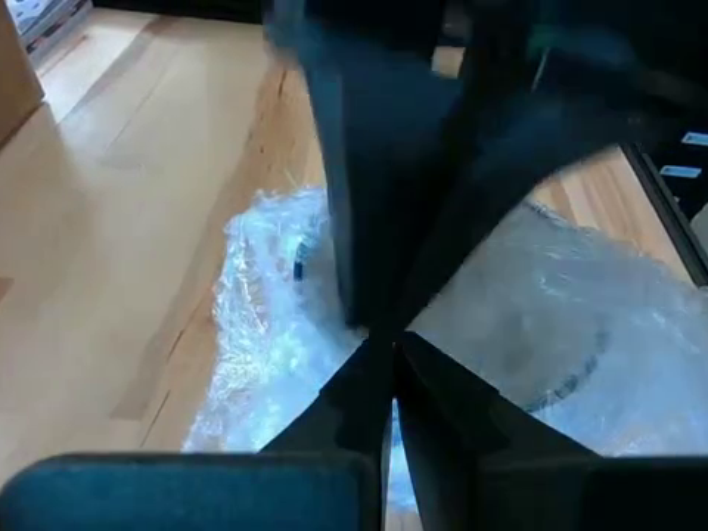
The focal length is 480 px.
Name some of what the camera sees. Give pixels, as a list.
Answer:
- wrap (273, 297)

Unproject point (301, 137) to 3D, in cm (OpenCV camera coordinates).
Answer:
(-3.8, -9.1, 34.0)

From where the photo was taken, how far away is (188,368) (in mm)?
217

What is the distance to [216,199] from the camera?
0.954 ft

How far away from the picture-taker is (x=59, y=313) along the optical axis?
229 millimetres

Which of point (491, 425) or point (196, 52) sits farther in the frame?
point (196, 52)

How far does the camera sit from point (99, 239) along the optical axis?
0.262m

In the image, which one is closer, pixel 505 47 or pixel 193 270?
pixel 505 47

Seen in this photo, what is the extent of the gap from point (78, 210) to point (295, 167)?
0.133 m

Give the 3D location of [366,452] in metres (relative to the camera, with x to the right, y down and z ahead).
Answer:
(0.001, 0.022, 0.057)

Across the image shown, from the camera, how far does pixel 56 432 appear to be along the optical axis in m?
0.192

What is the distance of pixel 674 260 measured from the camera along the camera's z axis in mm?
293

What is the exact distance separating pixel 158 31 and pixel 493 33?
1.418ft

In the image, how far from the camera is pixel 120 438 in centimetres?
19.3

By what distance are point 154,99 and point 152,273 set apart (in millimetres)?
172

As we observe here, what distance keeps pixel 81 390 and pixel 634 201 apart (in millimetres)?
348

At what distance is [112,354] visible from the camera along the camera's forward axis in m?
0.217

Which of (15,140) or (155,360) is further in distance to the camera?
(15,140)
